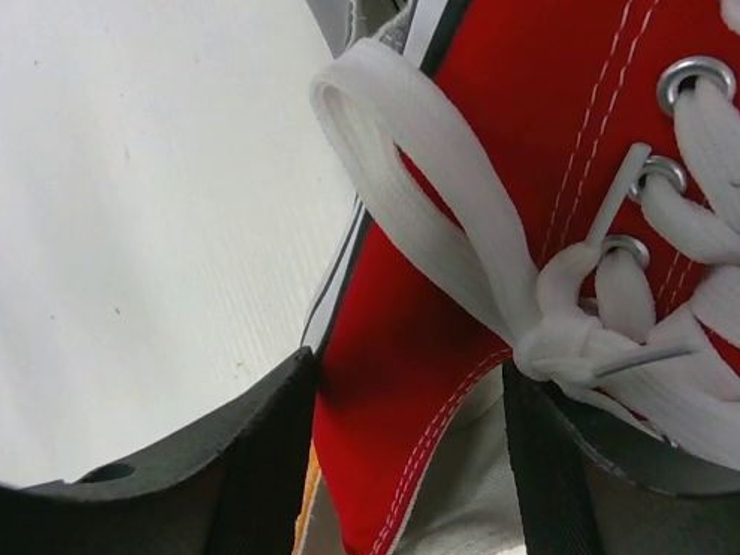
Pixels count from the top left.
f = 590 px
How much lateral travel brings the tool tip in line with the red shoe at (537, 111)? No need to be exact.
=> 2 centimeters to the right, more or less.
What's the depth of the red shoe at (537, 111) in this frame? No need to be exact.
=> Roughly 10 centimeters.
